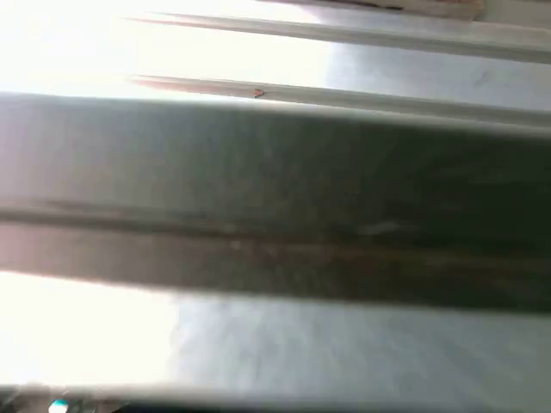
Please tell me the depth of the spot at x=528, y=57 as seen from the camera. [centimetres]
around 20.9 cm
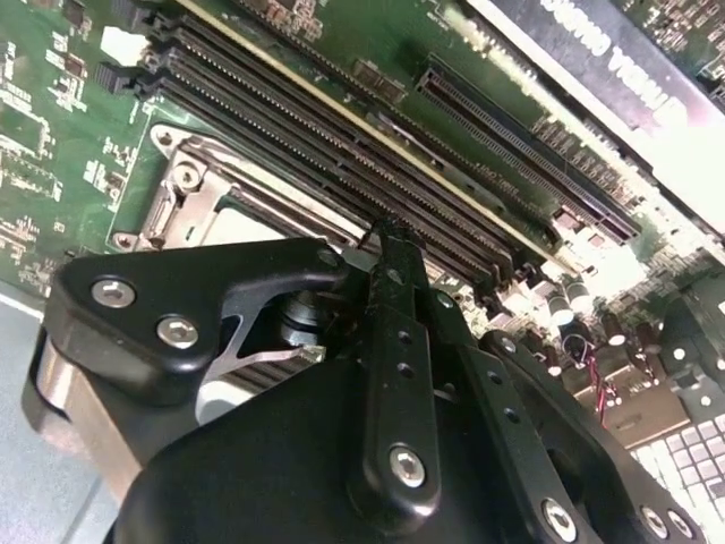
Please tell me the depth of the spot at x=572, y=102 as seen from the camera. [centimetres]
around 6.8 cm
